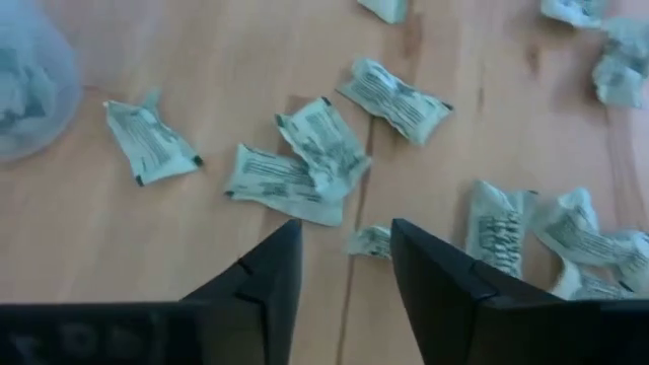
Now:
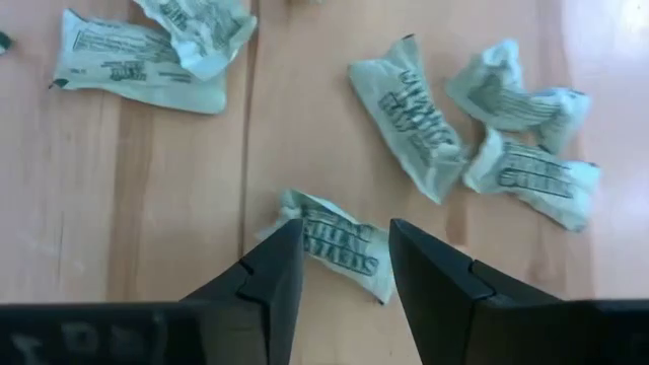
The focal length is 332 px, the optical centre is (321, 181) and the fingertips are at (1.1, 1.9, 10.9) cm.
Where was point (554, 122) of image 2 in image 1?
[632, 263]
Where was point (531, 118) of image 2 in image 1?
[609, 257]
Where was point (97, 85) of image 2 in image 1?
[253, 198]
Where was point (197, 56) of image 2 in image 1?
[326, 182]
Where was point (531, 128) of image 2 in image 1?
[610, 265]
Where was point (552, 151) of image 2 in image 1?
[633, 289]
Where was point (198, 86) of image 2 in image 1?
[324, 205]
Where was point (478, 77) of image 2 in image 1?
[554, 216]
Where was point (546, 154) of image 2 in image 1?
[625, 292]
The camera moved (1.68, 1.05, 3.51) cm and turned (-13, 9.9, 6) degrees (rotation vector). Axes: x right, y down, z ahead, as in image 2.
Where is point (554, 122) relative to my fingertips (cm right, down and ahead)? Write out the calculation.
Match in image 1: (632, 263)
Lens distortion: small
Without the rotation = (632, 263) rotated by (13, -9.9, -6) degrees = (537, 155)
Disparity in y = 155 - 122 = 33 px
Pixels from centre = 155 - 181 = -26 px
Depth = (focal length × move down - pixels from centre × move ahead) / disparity = (332 × 1.05 - (-26) × 3.51) / 33 = (348.6 - (-91.26)) / 33 = 439.86 / 33 = 13.3 cm
Right of the camera ≈ 9.5 cm
Down from the camera ≈ -2.4 cm
From the fingertips = (right, down, depth) - fingertips = (9.5, -2.4, 13.3) - (1.1, 1.9, 10.9) = (8.4, -4.3, 2.4) cm
Between the fingers? no
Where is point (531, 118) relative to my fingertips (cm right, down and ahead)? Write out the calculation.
Match in image 1: (609, 257)
Lens distortion: small
Without the rotation = (609, 257) rotated by (13, -9.9, -6) degrees = (519, 152)
Disparity in y = 152 - 118 = 34 px
Pixels from centre = 152 - 181 = -29 px
Depth = (focal length × move down - pixels from centre × move ahead) / disparity = (332 × 1.05 - (-29) × 3.51) / 34 = (348.6 - (-101.79)) / 34 = 450.39 / 34 = 13.2 cm
Right of the camera = (x - centre x) × depth / focal length = (531 - 321) × 13.2 / 332 = 8.3 cm
Down from the camera = (y - centre y) × depth / focal length = (118 - 181) × 13.2 / 332 = -2.5 cm
From the fingertips = (right, down, depth) - fingertips = (8.3, -2.5, 13.2) - (1.1, 1.9, 10.9) = (7.2, -4.4, 2.3) cm
Between the fingers? no
